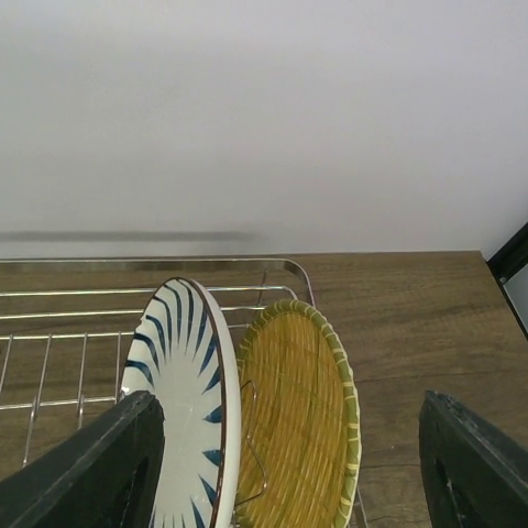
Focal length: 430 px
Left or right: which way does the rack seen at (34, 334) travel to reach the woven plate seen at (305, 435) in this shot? Right.
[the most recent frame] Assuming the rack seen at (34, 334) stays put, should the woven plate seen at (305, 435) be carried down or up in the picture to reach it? Up.
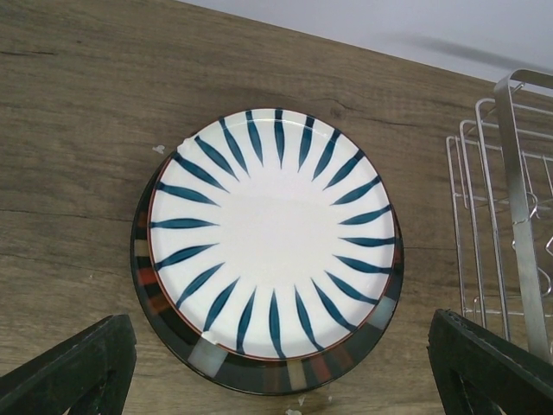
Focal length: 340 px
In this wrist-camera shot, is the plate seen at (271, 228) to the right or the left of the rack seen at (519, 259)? Left.
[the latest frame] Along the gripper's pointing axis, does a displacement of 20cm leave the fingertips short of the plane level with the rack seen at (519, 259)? Nope.
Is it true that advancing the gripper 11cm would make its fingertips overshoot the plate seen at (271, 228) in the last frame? Nope.
